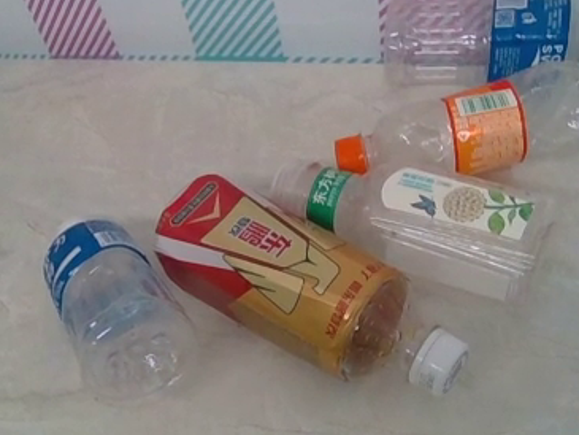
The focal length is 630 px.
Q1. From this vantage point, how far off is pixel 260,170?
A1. Roughly 0.470 meters

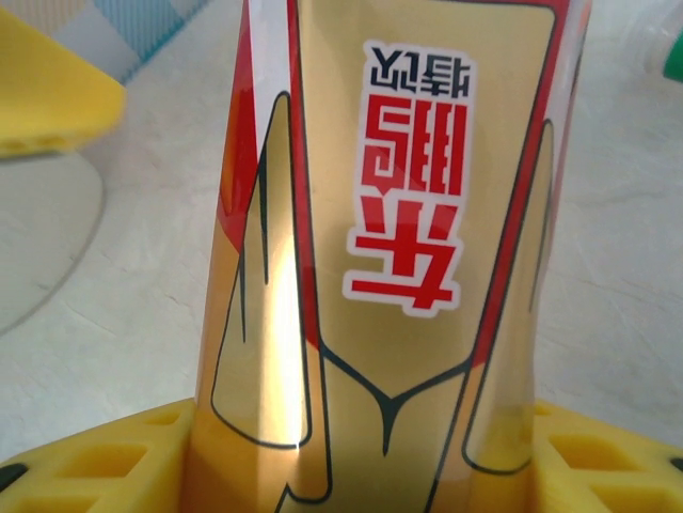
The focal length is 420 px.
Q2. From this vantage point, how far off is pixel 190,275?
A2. Roughly 0.328 meters

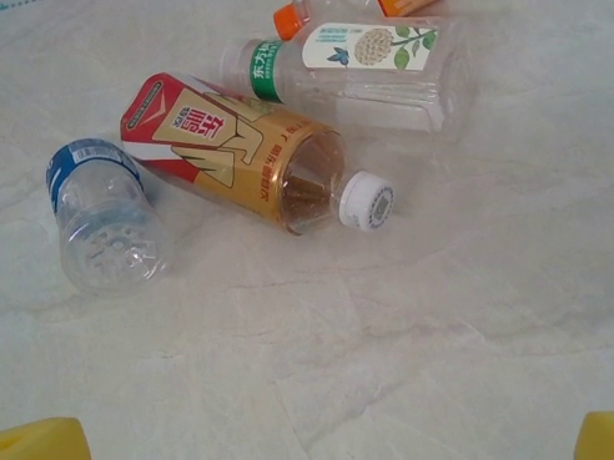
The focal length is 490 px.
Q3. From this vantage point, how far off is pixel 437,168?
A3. Roughly 0.294 meters

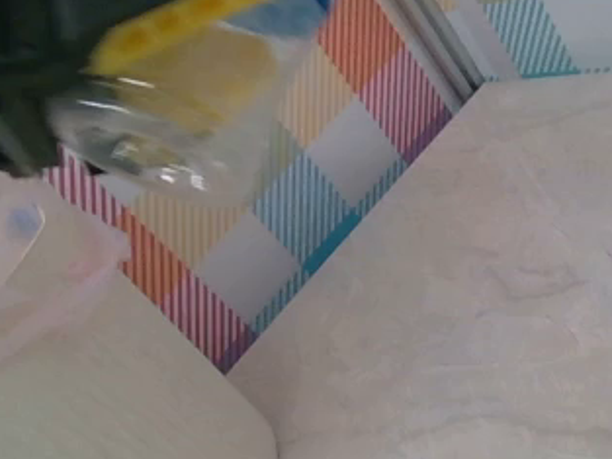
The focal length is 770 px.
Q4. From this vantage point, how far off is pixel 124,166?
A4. Roughly 0.273 meters

